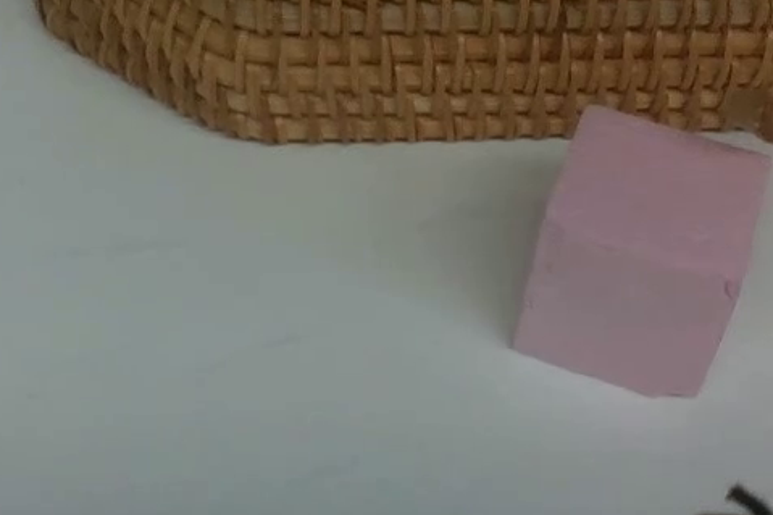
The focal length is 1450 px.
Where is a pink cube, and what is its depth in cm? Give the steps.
Location: (664, 189)
Edges: (604, 380), (679, 131)
Apparent span = sqrt((679 - 604)^2 + (380 - 131)^2) = 260 px
Actual span ≈ 4.7 cm
Distance = focal length * actual span / apparent span = 1450 * 4.7 / 260 = 26.2 cm
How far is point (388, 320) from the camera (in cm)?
27.2
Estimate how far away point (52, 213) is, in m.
0.283
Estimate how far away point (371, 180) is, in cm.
29.9
